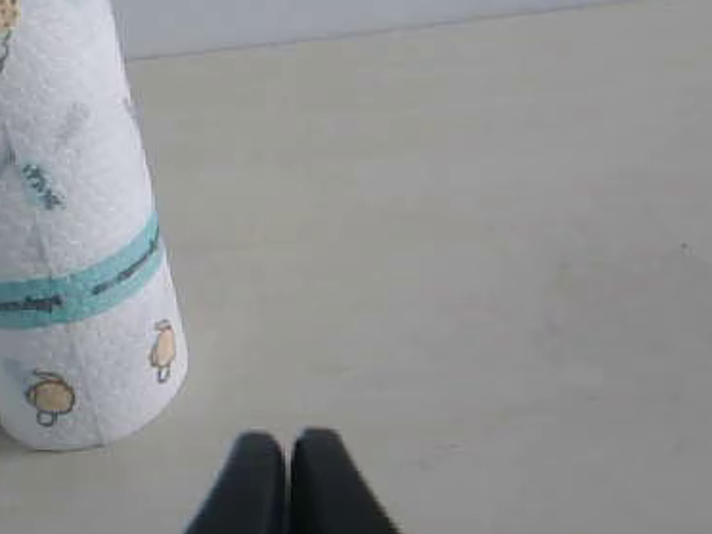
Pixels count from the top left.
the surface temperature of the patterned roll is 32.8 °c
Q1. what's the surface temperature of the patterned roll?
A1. the patterned roll's surface temperature is 32.8 °c.

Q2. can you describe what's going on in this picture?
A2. a white roll with a teal band and little cartoon drawings stands at the left on a pale, mostly empty surface. two dark gripper fingers poke in from the bottom, close together and not holding anything visible.

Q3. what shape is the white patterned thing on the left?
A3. it's shaped like a cylinder standing upright.

Q4. By how much should the gripper move forward to bring its tips level with the roll near (x=10, y=133) in mm? Just the number.
A4. 191

Q5. Work out how far left or right the roll near (x=10, y=133) is from the claw. [mm]
A5. 86 to the left

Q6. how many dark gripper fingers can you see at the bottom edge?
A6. two fingers

